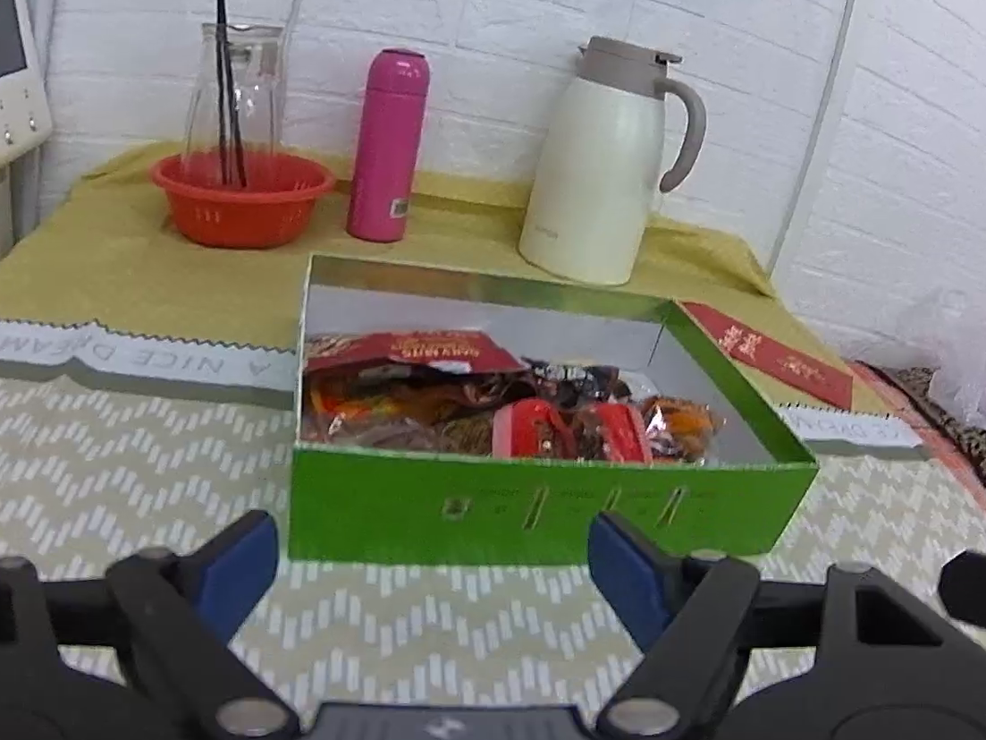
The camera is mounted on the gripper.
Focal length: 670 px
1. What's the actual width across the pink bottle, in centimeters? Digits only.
6.2
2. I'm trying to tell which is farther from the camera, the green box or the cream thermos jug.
cream thermos jug
